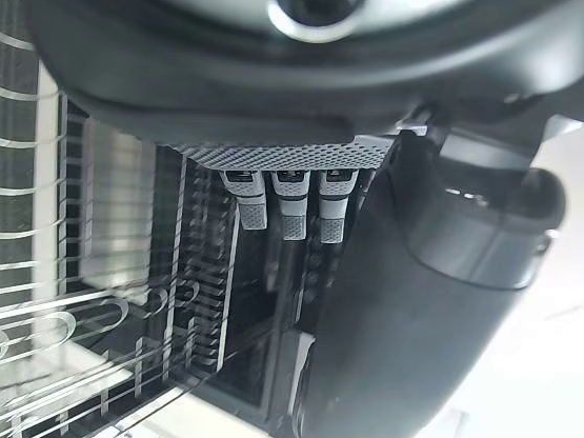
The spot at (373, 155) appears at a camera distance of 104mm.
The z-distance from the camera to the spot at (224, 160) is 109mm.
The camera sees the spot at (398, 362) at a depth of 72mm.
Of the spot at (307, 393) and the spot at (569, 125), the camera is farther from the spot at (307, 393).
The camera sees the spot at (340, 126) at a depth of 63mm.
